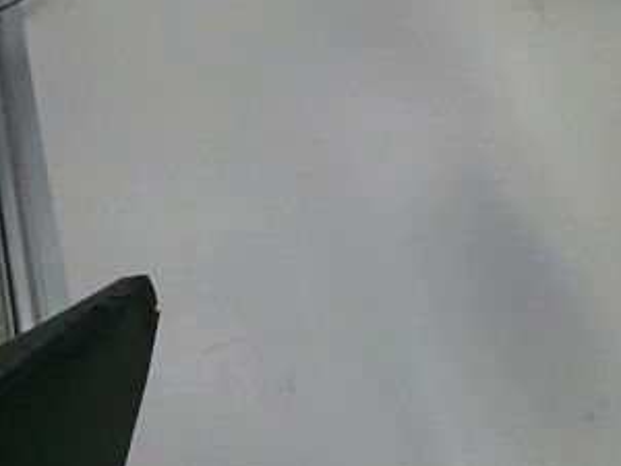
Roughly how far is the surface at [69, 133] from the surface at [255, 77] in the actual scene? (in inches) Leave out the unit.
5.1

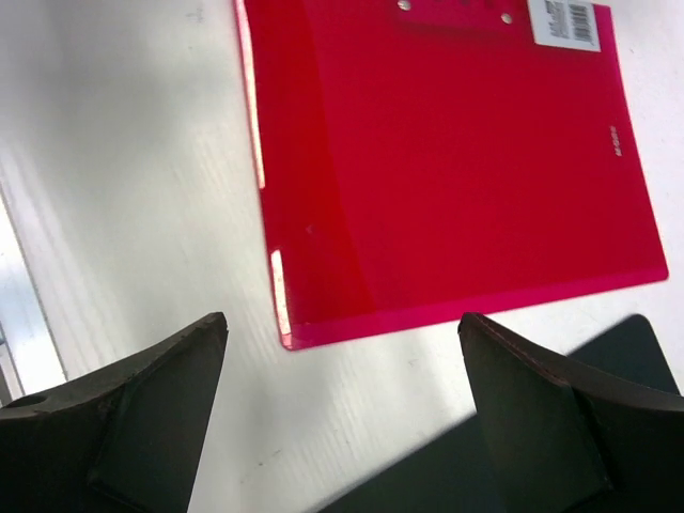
Roughly how far is the surface at [12, 182] from the surface at [649, 157] in the actual scene? (in inches) Leave out the unit.
16.8

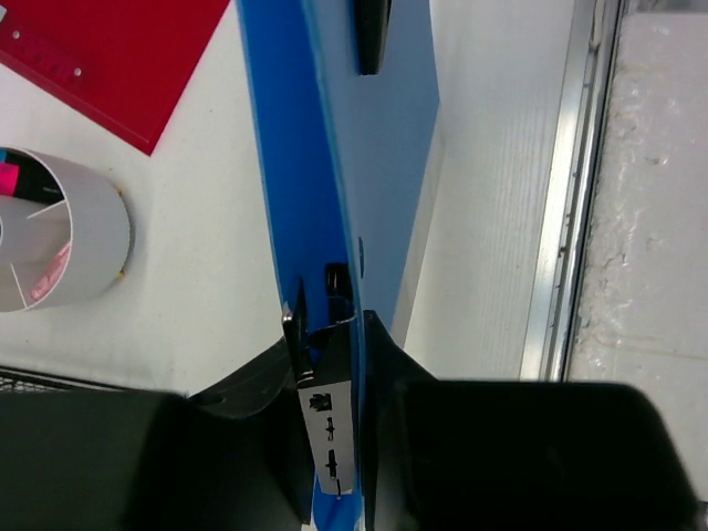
Roughly how far is the surface at [456, 187] from the surface at [267, 278] in the actual scene? (in inches) Leave out the unit.
8.0

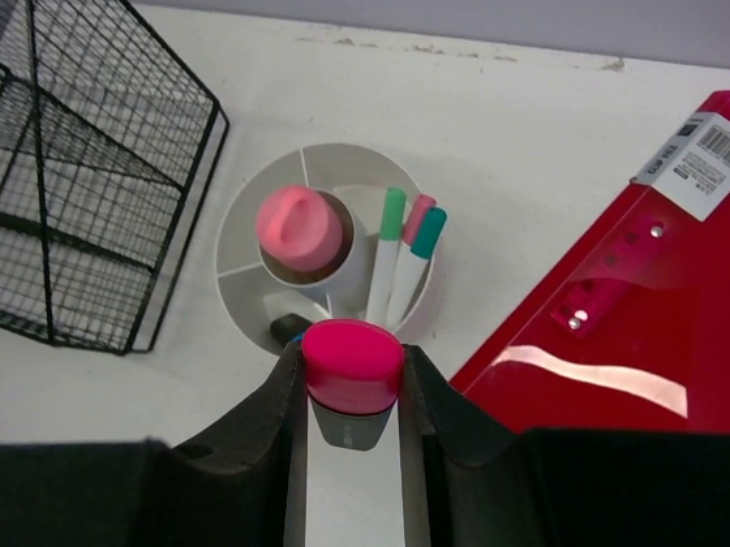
Roughly how far is the surface at [563, 65] from the surface at [368, 63] in the actual scene? (in inches) Leave out the unit.
6.5

